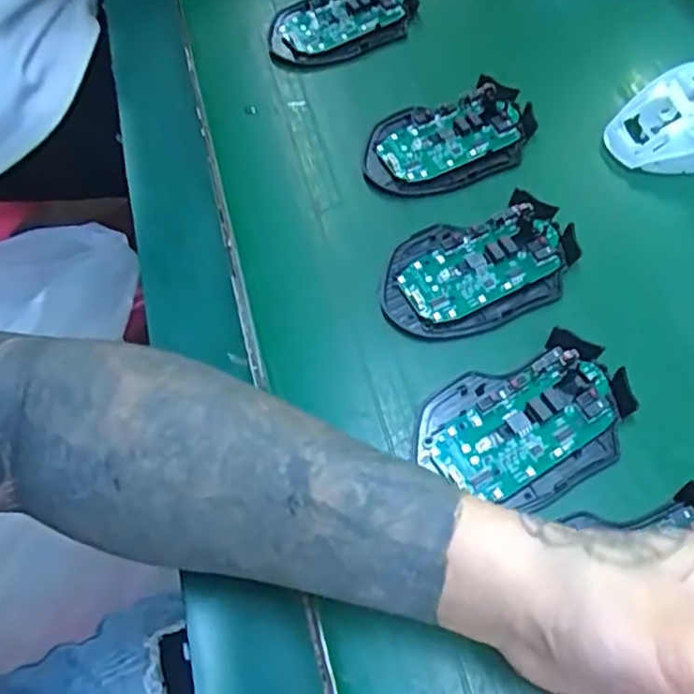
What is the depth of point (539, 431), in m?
0.33
